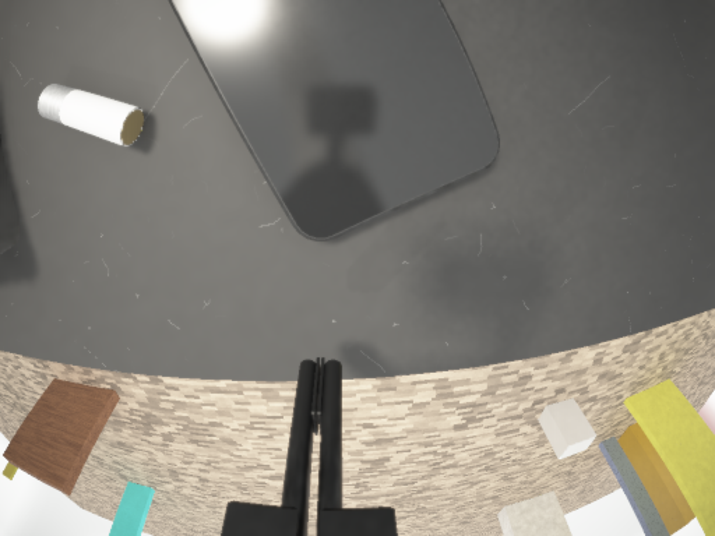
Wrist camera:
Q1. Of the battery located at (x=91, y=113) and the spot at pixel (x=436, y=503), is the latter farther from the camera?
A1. yes

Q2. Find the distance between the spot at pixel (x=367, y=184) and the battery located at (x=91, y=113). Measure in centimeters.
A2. 10.0 cm

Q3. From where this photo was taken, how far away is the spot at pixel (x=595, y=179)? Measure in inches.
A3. 4.2 in

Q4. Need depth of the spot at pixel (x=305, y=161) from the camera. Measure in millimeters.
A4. 93 mm

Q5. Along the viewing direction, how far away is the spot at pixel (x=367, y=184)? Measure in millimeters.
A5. 98 mm

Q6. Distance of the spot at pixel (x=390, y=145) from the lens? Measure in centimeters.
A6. 9.2 cm

